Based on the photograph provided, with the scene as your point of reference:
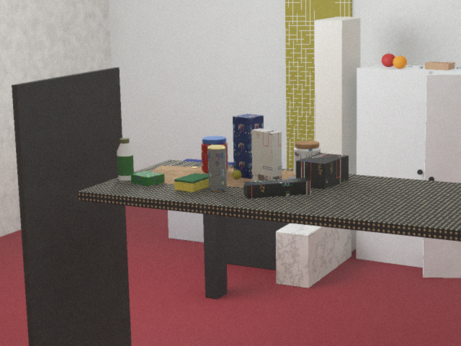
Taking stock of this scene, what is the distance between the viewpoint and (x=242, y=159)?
10.153ft

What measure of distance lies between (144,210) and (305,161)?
11.140 feet

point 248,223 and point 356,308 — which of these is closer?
point 356,308

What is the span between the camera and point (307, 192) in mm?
2868

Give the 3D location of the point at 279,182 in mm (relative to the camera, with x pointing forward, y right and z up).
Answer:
(2850, 139, -28)

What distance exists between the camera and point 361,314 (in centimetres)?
431.3

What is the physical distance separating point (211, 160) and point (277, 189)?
0.705 ft

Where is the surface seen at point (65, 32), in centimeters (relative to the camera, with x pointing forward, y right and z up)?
(605.9, -100.3, 85.8)

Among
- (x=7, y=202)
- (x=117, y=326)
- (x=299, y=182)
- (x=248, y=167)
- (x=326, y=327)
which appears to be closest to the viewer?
(x=299, y=182)

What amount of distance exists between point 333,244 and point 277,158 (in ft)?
6.685

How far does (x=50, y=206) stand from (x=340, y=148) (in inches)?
84.96

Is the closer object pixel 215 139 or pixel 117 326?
pixel 215 139

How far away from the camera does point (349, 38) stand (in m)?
4.983

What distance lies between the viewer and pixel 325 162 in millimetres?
2927

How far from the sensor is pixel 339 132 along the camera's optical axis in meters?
4.989

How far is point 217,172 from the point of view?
9.522ft

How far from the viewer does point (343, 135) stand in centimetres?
501.3
